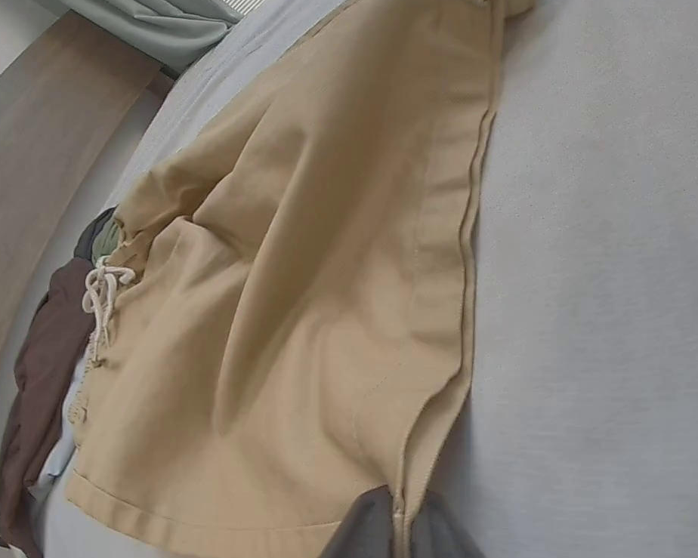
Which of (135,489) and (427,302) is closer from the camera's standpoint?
(427,302)

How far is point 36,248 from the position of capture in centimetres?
86.4

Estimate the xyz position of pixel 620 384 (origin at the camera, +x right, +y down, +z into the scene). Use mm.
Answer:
(60, 24, 73)

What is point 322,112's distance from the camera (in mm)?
136

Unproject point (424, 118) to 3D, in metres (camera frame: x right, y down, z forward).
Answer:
(0.028, -0.063, 0.143)

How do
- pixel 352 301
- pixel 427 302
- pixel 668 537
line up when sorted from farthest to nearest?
pixel 352 301 > pixel 427 302 > pixel 668 537

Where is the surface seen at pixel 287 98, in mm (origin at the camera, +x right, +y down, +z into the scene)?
(-26, -73, 152)

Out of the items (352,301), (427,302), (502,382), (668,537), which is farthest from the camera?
(352,301)

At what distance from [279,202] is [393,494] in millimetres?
117

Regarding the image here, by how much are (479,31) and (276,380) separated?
0.160m

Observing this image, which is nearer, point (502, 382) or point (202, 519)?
point (502, 382)

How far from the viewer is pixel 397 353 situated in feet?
0.372

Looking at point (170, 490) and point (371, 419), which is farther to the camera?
point (170, 490)

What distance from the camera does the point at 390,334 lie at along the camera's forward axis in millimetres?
119

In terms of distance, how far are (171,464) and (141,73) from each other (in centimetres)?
143.8

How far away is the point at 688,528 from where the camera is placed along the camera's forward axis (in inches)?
1.98

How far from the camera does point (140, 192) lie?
0.308m

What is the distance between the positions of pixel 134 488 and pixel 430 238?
0.152 metres

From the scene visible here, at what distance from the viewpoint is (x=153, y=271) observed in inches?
13.07

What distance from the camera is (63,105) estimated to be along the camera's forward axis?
0.977 metres

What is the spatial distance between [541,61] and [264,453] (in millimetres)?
180

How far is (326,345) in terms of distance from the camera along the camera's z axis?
134 mm

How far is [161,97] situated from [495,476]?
1.528 m
